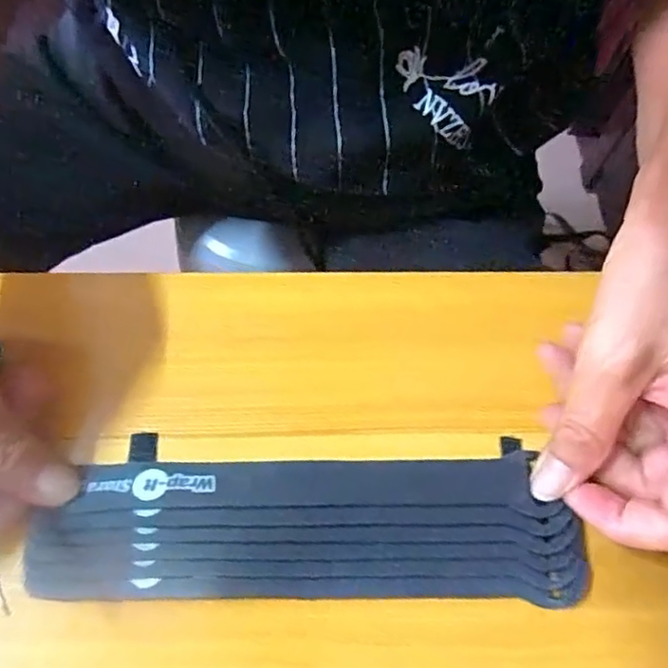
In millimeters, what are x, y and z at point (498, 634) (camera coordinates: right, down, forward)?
(59, 108, 219)

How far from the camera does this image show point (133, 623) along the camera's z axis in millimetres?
217

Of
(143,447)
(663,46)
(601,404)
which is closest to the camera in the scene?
(601,404)

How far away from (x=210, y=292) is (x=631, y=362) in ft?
0.556

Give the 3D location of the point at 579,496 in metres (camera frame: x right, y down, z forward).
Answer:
(0.090, 0.060, 0.226)

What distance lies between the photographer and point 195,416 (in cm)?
24.8

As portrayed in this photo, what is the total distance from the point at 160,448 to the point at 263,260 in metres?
0.288

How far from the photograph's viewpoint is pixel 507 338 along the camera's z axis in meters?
0.271

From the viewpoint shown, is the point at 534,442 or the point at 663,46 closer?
the point at 534,442

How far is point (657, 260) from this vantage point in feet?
0.663

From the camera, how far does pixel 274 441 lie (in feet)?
0.802

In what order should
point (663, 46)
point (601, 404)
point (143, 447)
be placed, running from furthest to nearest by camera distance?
point (663, 46), point (143, 447), point (601, 404)

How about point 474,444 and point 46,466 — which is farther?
point 474,444

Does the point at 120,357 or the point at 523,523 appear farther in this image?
the point at 120,357

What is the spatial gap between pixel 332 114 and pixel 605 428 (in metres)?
0.203

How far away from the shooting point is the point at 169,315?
0.870 ft

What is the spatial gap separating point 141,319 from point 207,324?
2.9 cm

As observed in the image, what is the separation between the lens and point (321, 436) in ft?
0.814

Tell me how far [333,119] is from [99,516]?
0.220m

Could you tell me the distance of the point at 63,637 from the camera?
0.712 ft

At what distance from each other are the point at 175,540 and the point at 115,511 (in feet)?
0.082

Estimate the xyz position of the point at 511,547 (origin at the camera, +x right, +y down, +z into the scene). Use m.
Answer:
(0.066, 0.079, 0.227)

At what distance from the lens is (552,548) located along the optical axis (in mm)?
224
